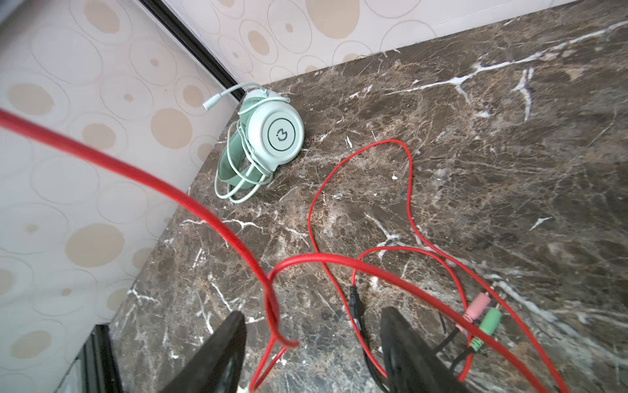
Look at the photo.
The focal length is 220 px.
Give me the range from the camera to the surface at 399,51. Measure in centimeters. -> Roughly 38.2 cm.
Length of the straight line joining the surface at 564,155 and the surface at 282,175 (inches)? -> Estimated: 14.0 in.
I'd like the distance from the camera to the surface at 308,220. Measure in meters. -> Estimated at 0.319 m.
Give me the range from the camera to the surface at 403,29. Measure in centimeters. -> I'd say 36.8 cm.
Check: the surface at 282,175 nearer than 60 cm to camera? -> yes
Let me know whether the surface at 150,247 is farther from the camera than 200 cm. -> no
